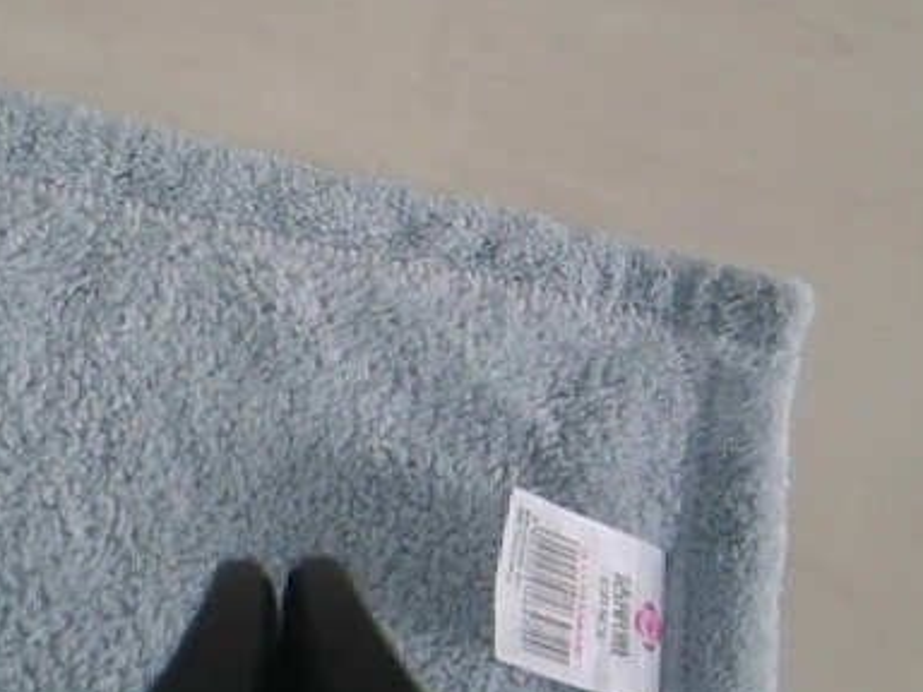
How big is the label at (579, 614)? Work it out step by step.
Real span ≈ 3.1 cm
Edges: (560, 681), (607, 524)
Span in pixels = √((607 − 560)² + (681 − 524)²) = 164 px
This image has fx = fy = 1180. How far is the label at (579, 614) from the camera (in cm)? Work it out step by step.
Depth = focal length × real span / span in pixels = 1180 × 3.1 / 164 = 22.3 cm
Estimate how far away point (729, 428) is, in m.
0.242
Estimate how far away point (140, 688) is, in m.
0.210
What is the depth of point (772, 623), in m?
0.232
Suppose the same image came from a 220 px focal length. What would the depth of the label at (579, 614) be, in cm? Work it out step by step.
Depth = focal length × real span / span in pixels = 220 × 3.1 / 164 = 4.2 cm
